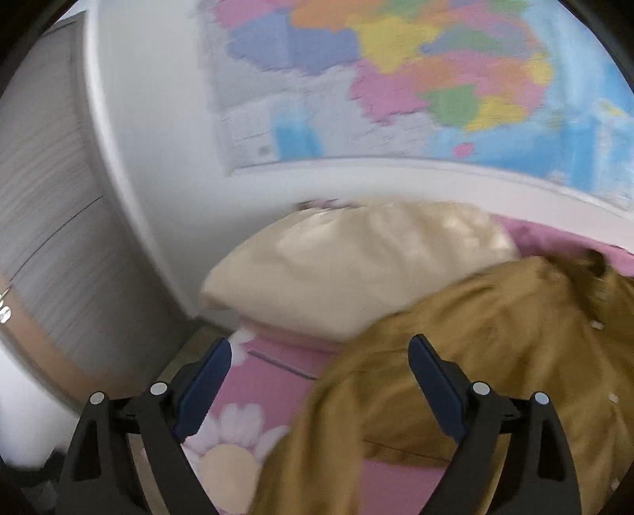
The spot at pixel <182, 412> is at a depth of 61 millimeters.
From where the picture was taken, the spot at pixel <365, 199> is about 424 millimeters away.
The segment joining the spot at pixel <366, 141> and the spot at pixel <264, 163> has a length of 216 millimeters.
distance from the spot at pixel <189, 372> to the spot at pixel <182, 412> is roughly 20 millimeters
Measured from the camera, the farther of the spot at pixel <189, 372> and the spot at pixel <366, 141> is the spot at pixel <366, 141>.
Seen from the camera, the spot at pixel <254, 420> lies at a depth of 228 millimeters.
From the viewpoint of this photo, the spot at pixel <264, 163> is 457 millimeters away.
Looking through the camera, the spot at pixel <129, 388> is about 918 millimeters away.
